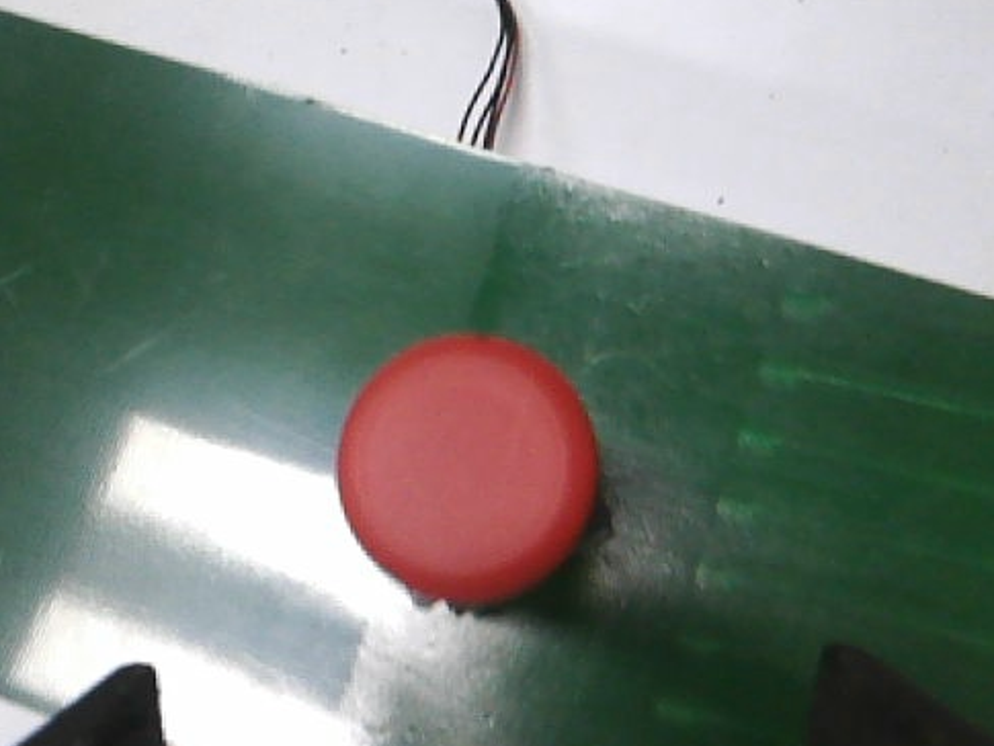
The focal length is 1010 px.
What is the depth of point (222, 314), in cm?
22.8
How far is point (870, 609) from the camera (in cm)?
20.6
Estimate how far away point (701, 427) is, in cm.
21.4
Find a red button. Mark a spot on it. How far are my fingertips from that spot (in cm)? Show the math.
Where the fingertips would meet: at (509, 735), depth ≈ 11.7 cm
Red button: at (472, 468), depth ≈ 14.5 cm
Forward = object depth − fingertip depth = 14.5 − 11.7 = 2.8 cm
Right of the fingertips ≈ -0.5 cm
Down from the fingertips ≈ -3.0 cm
Straight-line distance = √(forward² + right² + down²) = √(2.8² + (-0.5)² + (-3.0)²) = 4.1 cm
